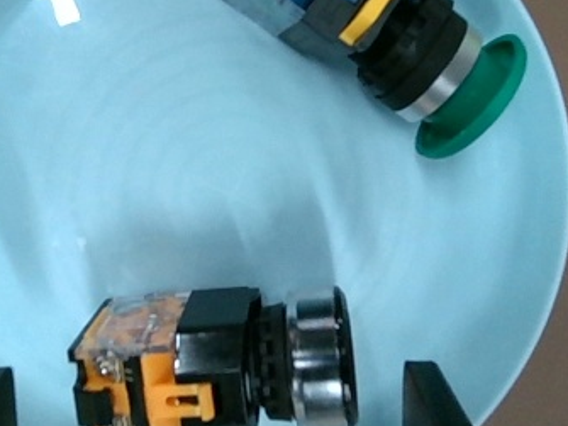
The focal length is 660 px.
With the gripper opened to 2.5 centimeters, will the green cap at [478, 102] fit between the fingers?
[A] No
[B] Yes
[B]

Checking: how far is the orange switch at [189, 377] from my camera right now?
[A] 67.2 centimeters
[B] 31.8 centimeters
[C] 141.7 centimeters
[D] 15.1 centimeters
[D]

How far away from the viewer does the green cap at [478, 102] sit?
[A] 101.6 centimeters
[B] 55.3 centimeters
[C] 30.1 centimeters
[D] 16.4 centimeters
[D]

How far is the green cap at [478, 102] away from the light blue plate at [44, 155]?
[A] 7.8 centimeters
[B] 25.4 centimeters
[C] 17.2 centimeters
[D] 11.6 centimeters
[D]

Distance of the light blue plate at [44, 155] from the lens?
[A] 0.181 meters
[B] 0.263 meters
[A]

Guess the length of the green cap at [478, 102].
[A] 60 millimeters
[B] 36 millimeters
[B]

